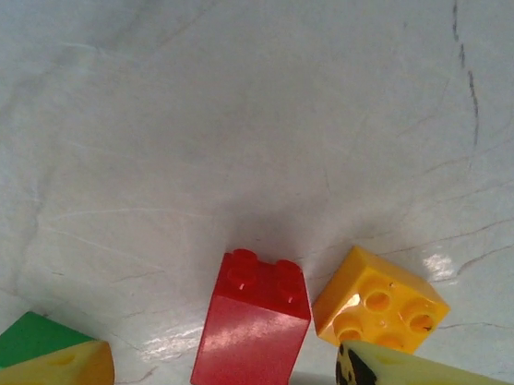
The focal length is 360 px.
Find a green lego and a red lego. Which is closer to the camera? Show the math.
Green lego: at (34, 336), depth ≈ 15.1 cm
Red lego: at (257, 318), depth ≈ 11.3 cm
Comparison: 11.3 < 15.1
Answer: red lego
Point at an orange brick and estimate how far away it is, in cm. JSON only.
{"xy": [375, 302], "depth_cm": 12.1}
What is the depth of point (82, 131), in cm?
13.4
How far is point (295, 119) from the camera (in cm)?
12.2
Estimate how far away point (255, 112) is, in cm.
12.3
